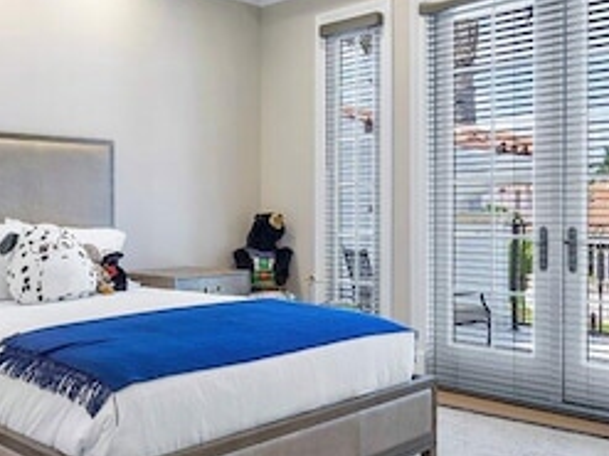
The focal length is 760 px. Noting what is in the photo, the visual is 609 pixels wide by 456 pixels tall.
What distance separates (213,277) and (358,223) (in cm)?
109

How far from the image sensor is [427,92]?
488cm

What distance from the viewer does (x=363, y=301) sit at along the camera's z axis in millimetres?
5199

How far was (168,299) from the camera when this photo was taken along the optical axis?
3.56 metres

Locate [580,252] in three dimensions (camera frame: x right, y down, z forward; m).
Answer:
(1.41, 0.13, 4.29)

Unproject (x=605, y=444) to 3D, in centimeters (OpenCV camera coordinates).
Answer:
(136, 101, 379)

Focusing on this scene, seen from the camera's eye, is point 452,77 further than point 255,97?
No

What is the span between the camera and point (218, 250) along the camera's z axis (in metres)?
5.43

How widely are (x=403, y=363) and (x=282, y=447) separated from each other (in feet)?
2.81

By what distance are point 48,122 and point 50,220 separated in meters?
0.59

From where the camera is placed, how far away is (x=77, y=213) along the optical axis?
14.2 feet

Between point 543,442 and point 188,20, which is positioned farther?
point 188,20

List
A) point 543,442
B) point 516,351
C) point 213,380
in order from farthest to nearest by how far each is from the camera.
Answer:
point 516,351
point 543,442
point 213,380

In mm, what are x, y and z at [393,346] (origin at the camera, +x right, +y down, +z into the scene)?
(328, 467, 3078)

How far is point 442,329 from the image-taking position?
483cm

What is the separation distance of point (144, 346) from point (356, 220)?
3.09 m

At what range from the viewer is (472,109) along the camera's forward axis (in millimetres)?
4705

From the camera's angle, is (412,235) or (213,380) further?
(412,235)

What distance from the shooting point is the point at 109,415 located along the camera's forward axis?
6.37ft

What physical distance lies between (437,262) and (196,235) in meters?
1.62

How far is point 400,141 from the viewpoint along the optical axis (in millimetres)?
4951

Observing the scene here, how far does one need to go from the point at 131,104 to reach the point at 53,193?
3.01 feet

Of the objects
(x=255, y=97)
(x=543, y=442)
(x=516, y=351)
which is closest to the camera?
(x=543, y=442)
